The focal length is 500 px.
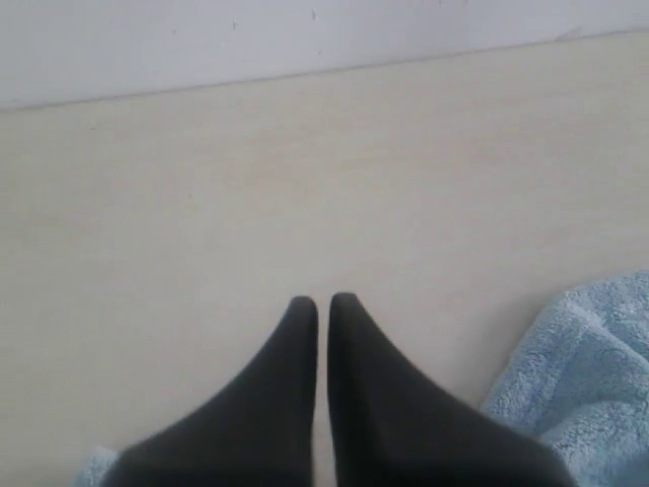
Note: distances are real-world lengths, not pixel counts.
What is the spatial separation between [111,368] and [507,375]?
19.2 centimetres

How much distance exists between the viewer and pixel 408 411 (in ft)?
0.222

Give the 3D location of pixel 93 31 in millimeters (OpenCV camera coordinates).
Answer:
(-136, -112, 299)

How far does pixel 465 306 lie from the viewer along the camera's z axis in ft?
0.881

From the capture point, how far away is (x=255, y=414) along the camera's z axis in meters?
0.066

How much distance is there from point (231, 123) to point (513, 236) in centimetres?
19.3

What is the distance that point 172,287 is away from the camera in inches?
10.41

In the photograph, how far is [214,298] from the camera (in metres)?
0.262

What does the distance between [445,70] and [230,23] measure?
16.4cm

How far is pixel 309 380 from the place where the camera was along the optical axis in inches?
3.18

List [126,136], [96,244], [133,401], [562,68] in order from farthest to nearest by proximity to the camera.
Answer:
[562,68], [126,136], [96,244], [133,401]

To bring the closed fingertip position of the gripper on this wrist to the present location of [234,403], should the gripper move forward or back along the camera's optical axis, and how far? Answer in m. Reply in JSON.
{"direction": "back", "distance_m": 0.050}

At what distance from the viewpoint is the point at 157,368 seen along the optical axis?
0.240 metres

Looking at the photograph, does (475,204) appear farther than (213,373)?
Yes

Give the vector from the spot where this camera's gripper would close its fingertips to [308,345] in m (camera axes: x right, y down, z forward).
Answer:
(-0.004, -0.009, -0.029)

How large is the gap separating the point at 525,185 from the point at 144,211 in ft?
0.771

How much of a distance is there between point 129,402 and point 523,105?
12.42 inches

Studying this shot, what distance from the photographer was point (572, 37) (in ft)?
1.323

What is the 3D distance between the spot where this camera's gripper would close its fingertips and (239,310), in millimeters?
147

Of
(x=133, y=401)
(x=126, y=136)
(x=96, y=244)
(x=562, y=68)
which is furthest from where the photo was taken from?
(x=562, y=68)

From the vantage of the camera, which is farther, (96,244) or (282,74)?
(282,74)

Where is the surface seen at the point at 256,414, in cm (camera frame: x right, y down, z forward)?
(-0.9, 2.6, 6.6)

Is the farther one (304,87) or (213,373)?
(304,87)

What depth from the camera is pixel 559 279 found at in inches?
11.10

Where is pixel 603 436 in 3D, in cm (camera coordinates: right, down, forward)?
(12.3, 9.4, 22.0)

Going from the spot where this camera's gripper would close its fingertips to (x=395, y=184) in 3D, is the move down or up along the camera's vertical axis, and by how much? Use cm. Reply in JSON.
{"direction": "up", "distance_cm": 5.5}

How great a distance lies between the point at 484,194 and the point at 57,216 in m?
0.253
